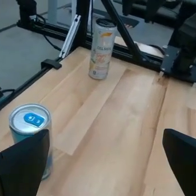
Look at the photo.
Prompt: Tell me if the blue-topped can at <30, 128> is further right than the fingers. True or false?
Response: False.

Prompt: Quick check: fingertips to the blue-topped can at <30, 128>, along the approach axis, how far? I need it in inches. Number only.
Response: 4.3

